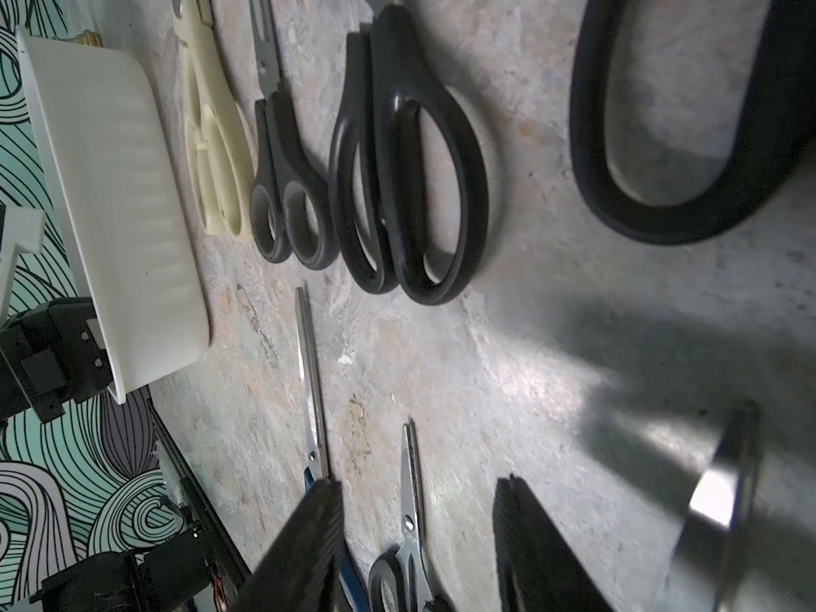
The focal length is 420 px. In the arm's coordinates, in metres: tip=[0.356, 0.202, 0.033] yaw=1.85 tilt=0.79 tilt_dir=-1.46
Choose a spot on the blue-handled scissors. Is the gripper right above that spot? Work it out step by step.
Blue-handled scissors: at (352, 601)
Spot straight below the gripper: (498, 424)
Offset right in the image ≈ -0.071 m
Offset up in the image ≈ -0.140 m
Image right, in the arm's axes = (cos(yaw), sin(yaw)) = (cos(1.85), sin(1.85)) = (-0.276, 0.961)
Image up, in the arm's axes = (-sin(yaw), cos(yaw)) = (-0.961, -0.276)
Move = offset right · image right + offset up · image up = -0.071 · (-0.276, 0.961) + (-0.140) · (-0.961, -0.276) = (0.154, -0.030) m
New position = tip + move = (0.356, 0.202) + (0.154, -0.030) = (0.510, 0.172) m
Length of the move = √(0.154² + (-0.030)²) = 0.157 m
Lined up (within 0.02 m)? 0.157 ≥ 0.02, so no
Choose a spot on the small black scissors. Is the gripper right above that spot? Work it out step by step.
Small black scissors: at (393, 87)
Spot straight below the gripper: (498, 424)
Offset right in the image ≈ -0.033 m
Offset up in the image ≈ 0.083 m
Image right, in the arm's axes = (cos(yaw), sin(yaw)) = (cos(1.85), sin(1.85)) = (-0.276, 0.961)
Image up, in the arm's axes = (-sin(yaw), cos(yaw)) = (-0.961, -0.276)
Move = offset right · image right + offset up · image up = -0.033 · (-0.276, 0.961) + 0.083 · (-0.961, -0.276) = (-0.071, -0.055) m
New position = tip + move = (0.356, 0.202) + (-0.071, -0.055) = (0.285, 0.147) m
Length of the move = √((-0.071)² + (-0.055)²) = 0.090 m
Lined up (within 0.02 m)? 0.090 ≥ 0.02, so no
